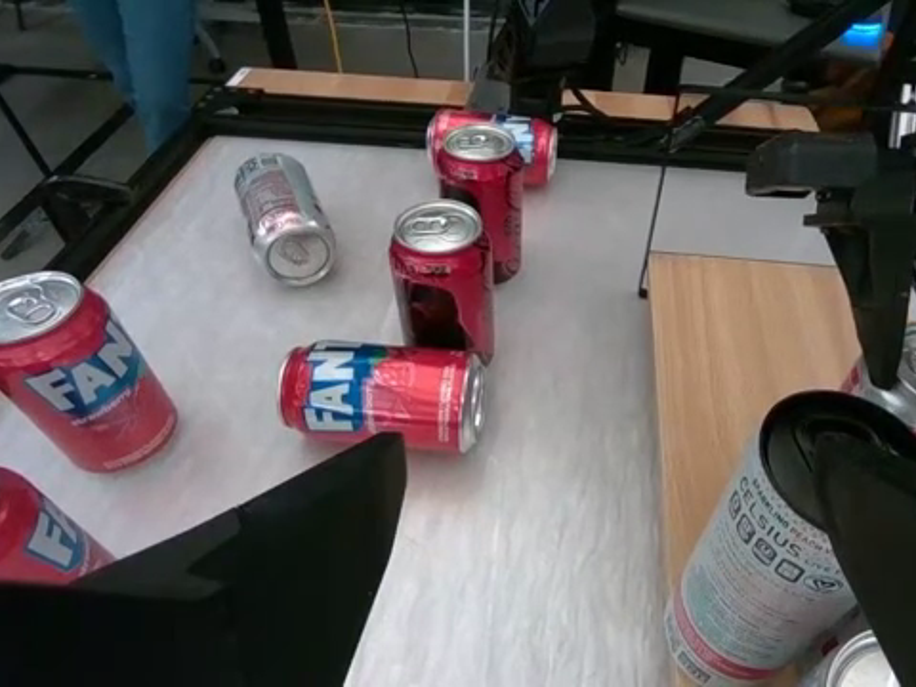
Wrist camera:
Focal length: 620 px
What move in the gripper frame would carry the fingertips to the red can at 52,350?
10.4 inches to the left / 2.1 inches down / 7.8 inches forward

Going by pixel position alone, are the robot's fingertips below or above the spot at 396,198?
below

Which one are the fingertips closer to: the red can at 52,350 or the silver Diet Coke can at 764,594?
the silver Diet Coke can

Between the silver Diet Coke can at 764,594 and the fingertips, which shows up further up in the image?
the fingertips

